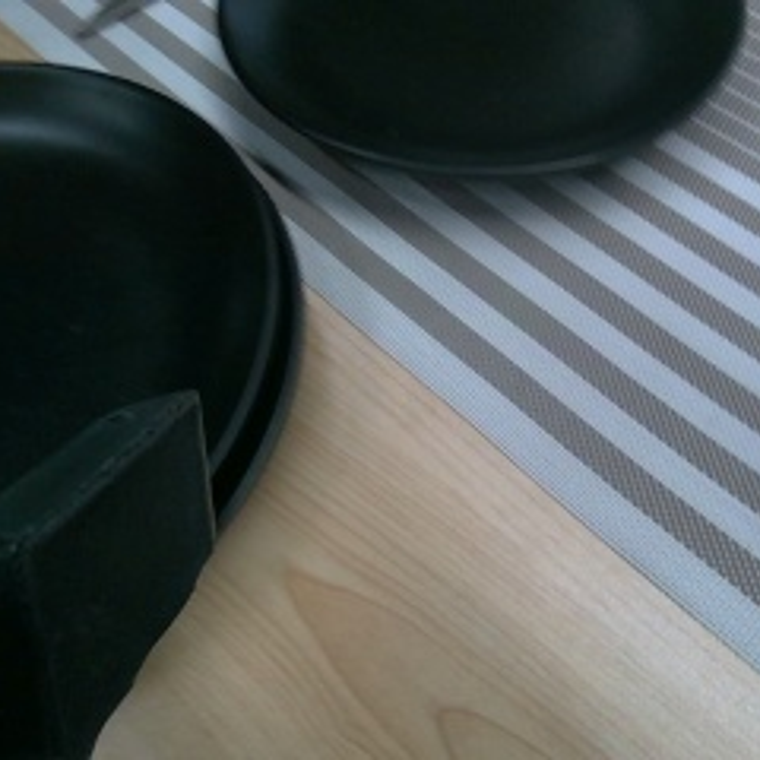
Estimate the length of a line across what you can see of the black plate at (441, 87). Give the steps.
Real size ≈ 17.0 cm
Edges: (248, 87), (710, 87)
Size in pixels = 710 - 248 = 462 px
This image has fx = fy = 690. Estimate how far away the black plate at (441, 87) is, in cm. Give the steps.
Distance from the camera = focal length * real size / size in pixels = 690 * 17.0 / 462 = 25.4 cm
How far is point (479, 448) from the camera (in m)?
0.215
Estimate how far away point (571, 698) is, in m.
0.182
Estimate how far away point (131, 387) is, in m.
0.207
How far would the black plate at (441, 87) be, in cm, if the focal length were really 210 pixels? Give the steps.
Distance from the camera = focal length * real size / size in pixels = 210 * 17.0 / 462 = 7.7 cm
